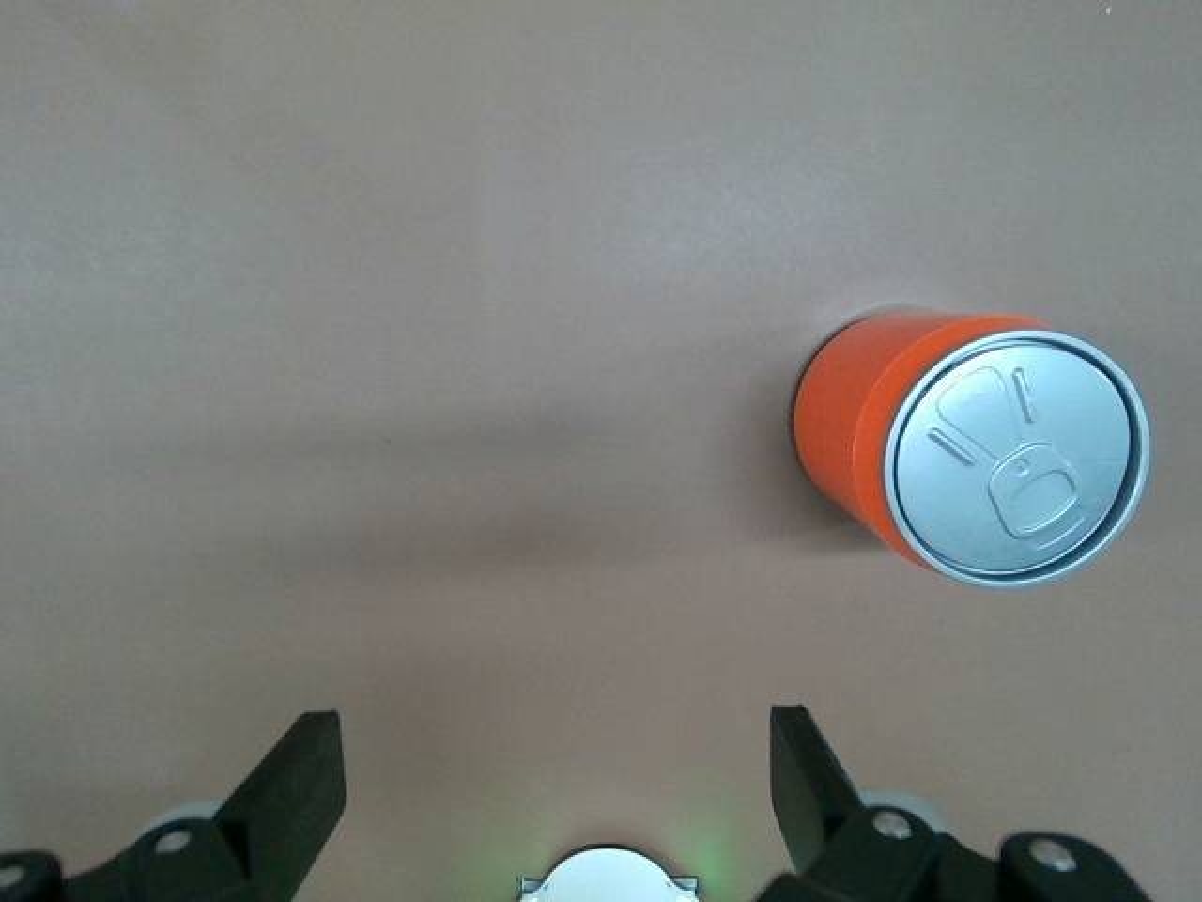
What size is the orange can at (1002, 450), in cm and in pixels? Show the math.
Real span ≈ 23.9 cm
Edge pixels: (797, 441), (1148, 457)
Span in the image = √((1148 - 797)² + (457 - 441)²) = 351 px
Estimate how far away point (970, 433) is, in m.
0.442
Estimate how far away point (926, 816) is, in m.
0.724
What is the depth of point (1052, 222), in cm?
60.9
